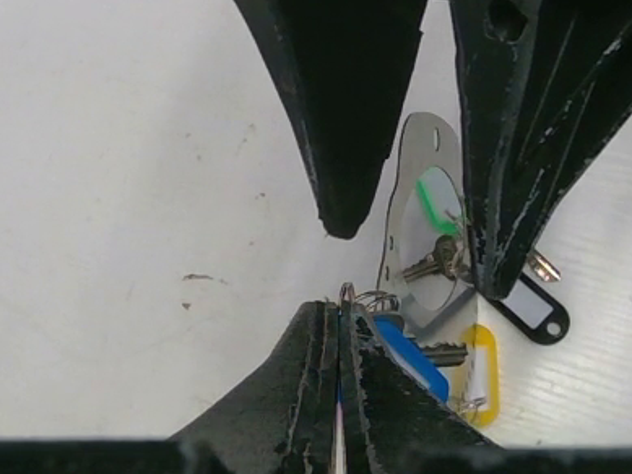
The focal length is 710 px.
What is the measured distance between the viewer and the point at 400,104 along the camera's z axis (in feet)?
0.718

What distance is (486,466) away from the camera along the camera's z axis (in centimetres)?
3.3

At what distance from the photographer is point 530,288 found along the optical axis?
0.330 m

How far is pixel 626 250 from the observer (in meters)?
0.325

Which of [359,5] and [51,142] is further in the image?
[51,142]

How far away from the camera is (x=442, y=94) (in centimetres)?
37.1

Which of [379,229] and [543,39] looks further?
[379,229]

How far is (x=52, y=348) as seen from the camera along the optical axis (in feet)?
1.312

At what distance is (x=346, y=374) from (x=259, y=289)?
0.275 metres

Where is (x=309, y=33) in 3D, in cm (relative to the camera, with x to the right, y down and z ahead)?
(-0.2, -5.3, 18.3)

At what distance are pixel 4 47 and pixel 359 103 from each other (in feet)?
1.153

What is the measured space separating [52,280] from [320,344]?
33.4cm

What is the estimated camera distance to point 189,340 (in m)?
0.377

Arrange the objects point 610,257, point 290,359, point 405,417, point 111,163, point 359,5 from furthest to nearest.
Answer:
point 111,163
point 610,257
point 359,5
point 290,359
point 405,417

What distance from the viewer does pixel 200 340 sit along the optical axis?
375mm

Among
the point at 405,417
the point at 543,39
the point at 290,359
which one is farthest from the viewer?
the point at 543,39

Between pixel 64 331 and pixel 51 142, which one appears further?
pixel 51 142

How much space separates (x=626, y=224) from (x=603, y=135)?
171 mm

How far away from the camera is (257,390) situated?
9.5 cm

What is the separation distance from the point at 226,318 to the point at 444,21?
19.9cm

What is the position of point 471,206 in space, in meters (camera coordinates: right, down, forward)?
(0.037, -0.007, 0.165)

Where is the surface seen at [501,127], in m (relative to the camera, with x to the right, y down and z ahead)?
(0.039, -0.023, 0.147)

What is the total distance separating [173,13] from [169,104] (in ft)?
0.203
